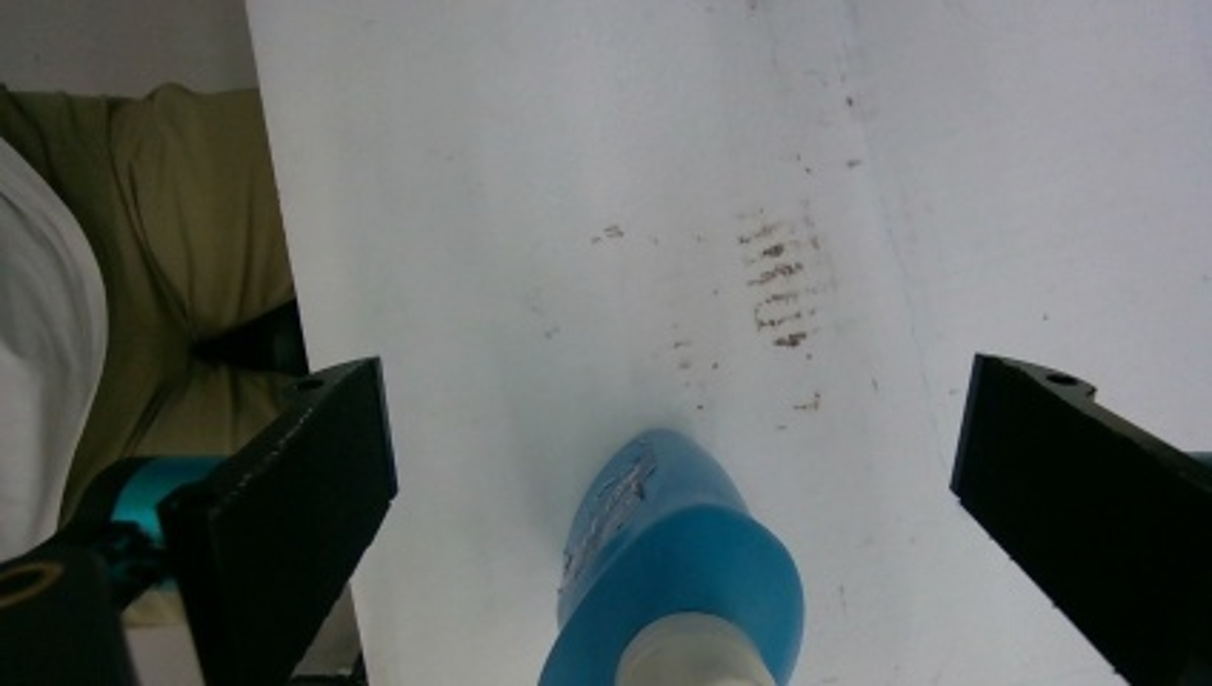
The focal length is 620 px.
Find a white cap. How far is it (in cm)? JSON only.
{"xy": [693, 650], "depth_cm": 11.8}
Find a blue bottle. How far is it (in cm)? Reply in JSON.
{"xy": [678, 590], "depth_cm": 13.8}
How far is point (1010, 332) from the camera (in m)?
0.307
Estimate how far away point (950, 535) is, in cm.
30.5
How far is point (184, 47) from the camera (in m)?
0.924
